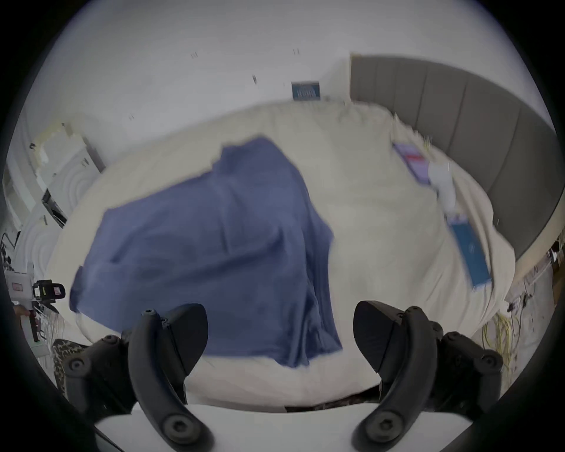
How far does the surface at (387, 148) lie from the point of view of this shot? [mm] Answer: 357 millimetres.
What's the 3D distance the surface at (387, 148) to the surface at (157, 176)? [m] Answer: 0.681 metres.
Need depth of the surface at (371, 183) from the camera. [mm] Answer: 292 millimetres.
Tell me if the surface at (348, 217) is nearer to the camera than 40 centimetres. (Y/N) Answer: Y.
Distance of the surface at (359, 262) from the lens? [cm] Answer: 21.0 centimetres.
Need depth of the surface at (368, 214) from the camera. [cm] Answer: 25.3 centimetres.
